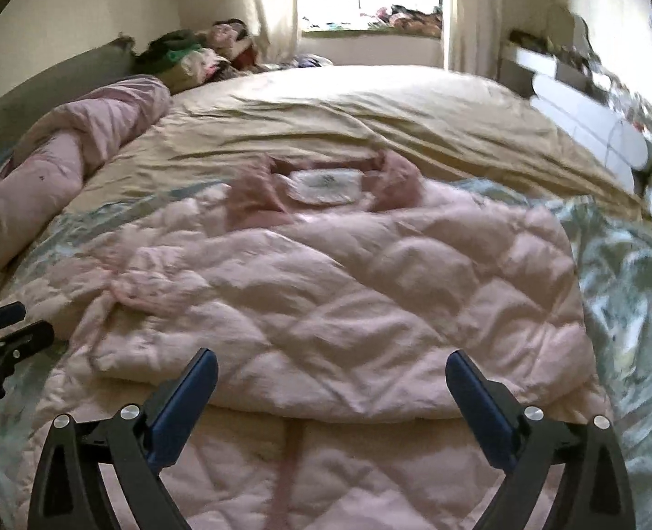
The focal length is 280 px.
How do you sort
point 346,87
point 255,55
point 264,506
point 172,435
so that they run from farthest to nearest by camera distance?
point 255,55 > point 346,87 > point 264,506 > point 172,435

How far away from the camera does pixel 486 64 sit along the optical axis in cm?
171.5

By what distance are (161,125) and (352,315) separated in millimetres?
1073

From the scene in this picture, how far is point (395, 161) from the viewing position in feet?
1.115

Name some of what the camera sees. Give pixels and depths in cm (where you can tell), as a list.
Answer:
- jacket [334,303]: 19.8 cm
- pale green patterned cover [633,303]

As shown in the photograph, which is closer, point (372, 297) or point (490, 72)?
point (372, 297)

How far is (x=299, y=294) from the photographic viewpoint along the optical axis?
7.90 inches

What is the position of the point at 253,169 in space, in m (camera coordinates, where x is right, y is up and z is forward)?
(-0.098, 0.128, 0.355)

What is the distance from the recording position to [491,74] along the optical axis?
70.22 inches

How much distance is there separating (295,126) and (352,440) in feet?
1.960

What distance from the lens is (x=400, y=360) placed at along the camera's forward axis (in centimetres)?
17.0

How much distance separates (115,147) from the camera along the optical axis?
70.8cm

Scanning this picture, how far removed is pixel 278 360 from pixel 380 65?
2667 millimetres

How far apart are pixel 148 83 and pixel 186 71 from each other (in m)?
0.739

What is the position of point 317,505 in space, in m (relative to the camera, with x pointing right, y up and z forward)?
(-0.006, -0.145, 0.125)

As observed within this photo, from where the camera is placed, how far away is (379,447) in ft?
0.488

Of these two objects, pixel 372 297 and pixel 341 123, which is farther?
pixel 341 123

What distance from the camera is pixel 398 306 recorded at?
0.642 ft
